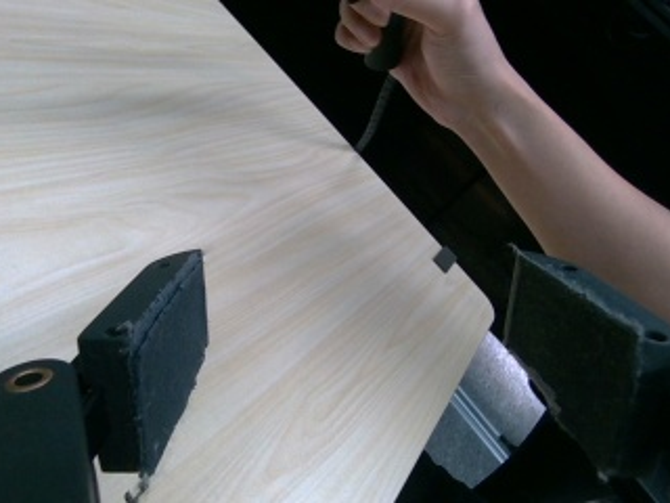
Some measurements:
Seen from the camera, the spot at pixel 622,344 lies at a depth of 0.071 meters.
The spot at pixel 444,231 is at a depth of 1.434 meters.
From where the picture was taken, the spot at pixel 289,172 is about 0.443 meters away.
The camera sees the spot at pixel 581,480 at a depth of 0.486 meters.
From the viewpoint of this photo, the spot at pixel 266,244 is 0.360 meters away.
As far as I can tell, the spot at pixel 86,298 is 0.246 meters from the camera.
Looking through the camera, the spot at pixel 394,124 is about 1.415 meters away.
